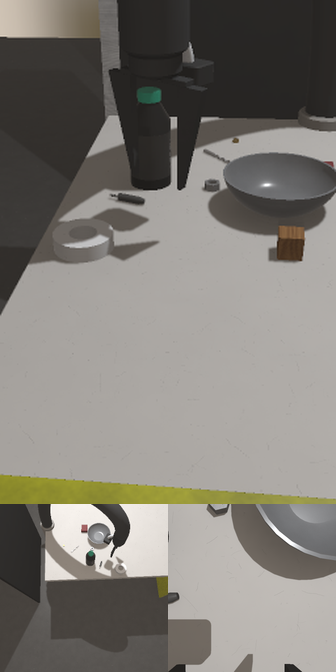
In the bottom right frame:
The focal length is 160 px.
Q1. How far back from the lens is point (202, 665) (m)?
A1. 0.161 meters

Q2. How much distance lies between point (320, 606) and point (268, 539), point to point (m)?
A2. 0.088 meters

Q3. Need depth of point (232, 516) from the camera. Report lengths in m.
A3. 0.161 meters

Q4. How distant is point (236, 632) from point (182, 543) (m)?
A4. 0.109 meters

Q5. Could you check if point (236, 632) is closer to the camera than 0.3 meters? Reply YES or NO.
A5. YES

